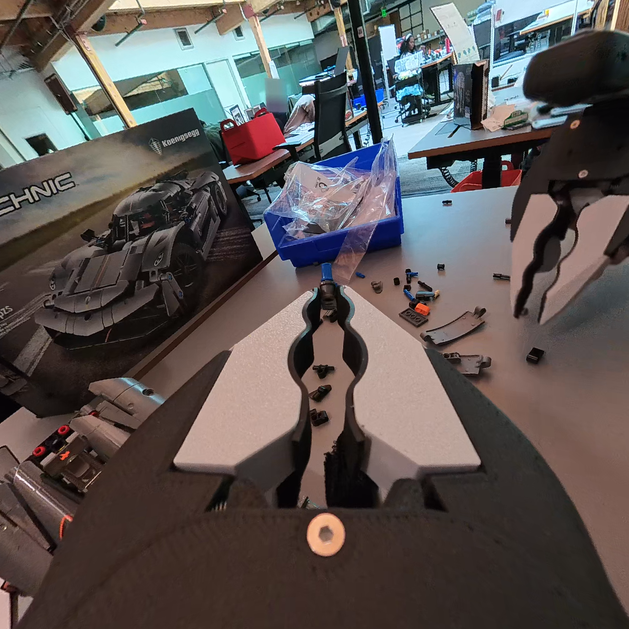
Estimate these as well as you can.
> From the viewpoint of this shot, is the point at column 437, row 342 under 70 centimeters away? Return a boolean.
true
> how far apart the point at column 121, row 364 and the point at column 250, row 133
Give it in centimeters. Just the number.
248.2
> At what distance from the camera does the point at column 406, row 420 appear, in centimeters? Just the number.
7.1
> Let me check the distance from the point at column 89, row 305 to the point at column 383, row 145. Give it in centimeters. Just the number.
51.6
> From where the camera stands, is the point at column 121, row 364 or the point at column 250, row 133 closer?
point at column 121, row 364
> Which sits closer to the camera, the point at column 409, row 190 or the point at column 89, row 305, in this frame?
point at column 89, row 305
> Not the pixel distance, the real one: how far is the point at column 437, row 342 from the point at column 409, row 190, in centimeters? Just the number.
314.4
